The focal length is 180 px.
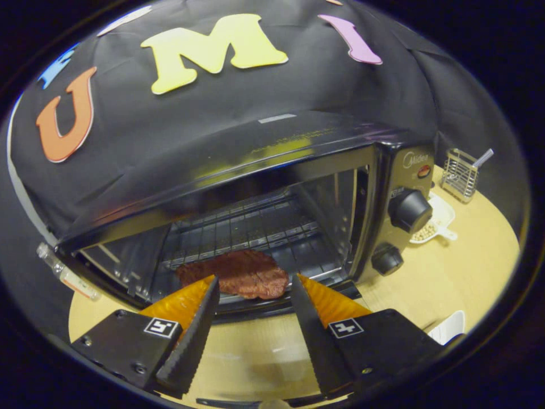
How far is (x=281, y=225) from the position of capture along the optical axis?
9.85 inches

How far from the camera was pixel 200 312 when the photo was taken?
0.084 meters

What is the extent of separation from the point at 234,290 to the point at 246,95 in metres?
0.445

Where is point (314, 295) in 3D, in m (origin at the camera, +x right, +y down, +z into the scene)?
(0.030, 0.070, 0.107)

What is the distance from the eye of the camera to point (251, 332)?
15.9cm

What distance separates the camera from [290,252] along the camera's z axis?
0.690 feet

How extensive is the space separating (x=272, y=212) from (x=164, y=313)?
22.8 centimetres

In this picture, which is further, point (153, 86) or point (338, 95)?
point (338, 95)

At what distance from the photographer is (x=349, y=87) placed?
1.290 feet

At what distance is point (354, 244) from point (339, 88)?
19.77 inches

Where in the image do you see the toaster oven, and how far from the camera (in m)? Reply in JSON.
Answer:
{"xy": [287, 170], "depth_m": 0.084}

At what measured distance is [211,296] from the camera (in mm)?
110

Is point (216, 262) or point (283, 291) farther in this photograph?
point (216, 262)

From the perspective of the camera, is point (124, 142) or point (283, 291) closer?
point (283, 291)

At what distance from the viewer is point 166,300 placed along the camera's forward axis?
8.9cm

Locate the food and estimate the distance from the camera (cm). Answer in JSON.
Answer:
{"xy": [236, 274], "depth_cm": 16.3}

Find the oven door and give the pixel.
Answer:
(253, 346)

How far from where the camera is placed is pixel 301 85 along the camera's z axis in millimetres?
373

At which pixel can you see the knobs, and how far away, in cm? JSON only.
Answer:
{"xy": [409, 210], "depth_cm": 9.8}

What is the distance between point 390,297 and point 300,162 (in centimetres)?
21.7

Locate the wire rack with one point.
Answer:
(242, 227)

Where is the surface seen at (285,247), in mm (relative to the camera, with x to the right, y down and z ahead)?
(17, 60, 218)
